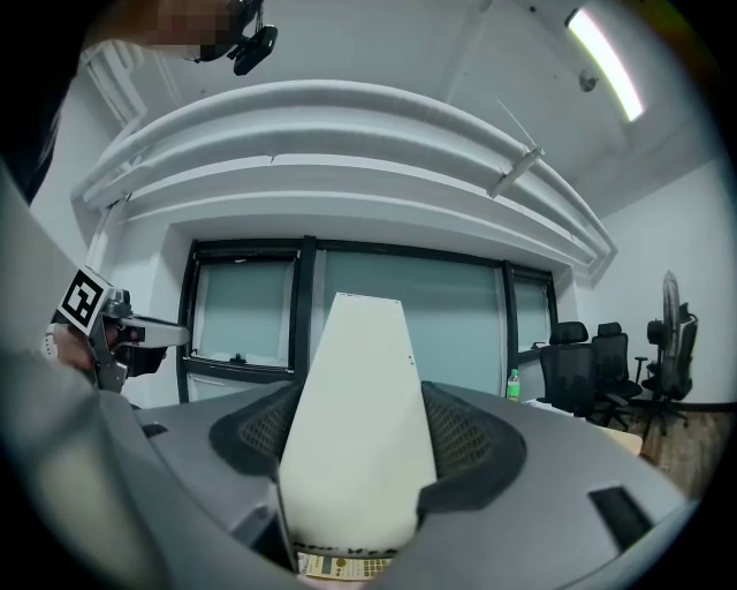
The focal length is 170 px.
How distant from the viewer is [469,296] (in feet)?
4.23

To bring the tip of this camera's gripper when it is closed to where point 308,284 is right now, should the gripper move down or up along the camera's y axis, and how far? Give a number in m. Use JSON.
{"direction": "up", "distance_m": 0.132}

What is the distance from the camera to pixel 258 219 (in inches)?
32.43

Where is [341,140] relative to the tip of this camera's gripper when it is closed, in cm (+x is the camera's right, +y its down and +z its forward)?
(-10.1, -72.6, 48.4)

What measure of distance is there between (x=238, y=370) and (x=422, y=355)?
1206 millimetres

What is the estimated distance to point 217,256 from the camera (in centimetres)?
95.5

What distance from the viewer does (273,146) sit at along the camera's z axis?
57.2 centimetres

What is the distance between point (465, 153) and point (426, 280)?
0.84 metres

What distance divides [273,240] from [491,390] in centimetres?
204.0

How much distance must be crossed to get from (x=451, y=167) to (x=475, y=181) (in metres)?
0.18

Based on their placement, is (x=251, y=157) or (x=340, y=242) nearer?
(x=251, y=157)

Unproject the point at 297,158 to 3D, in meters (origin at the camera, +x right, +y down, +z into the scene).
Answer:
(-0.346, -0.696, 0.702)

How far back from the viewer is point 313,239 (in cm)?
106.0

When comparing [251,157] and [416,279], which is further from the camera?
[416,279]

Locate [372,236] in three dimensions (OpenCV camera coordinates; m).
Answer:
(0.037, -0.384, 1.069)

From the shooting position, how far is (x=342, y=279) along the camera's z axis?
116.3 cm

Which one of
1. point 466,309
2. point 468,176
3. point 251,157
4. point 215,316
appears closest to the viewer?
point 251,157

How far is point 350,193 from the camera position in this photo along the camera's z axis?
902 mm

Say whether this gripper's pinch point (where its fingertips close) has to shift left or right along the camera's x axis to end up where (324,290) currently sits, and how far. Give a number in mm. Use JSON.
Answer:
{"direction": "left", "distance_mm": 274}

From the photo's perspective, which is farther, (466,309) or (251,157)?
(466,309)

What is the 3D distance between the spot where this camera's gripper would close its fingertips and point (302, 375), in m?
0.98

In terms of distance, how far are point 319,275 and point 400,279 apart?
55.9cm

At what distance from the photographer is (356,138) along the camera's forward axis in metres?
0.59

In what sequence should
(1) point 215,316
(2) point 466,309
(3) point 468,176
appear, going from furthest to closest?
(2) point 466,309
(1) point 215,316
(3) point 468,176

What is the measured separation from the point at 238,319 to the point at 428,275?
138.0 cm

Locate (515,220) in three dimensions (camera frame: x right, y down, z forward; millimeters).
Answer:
(1147, -591, 1036)

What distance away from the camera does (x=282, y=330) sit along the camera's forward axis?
1.04 meters
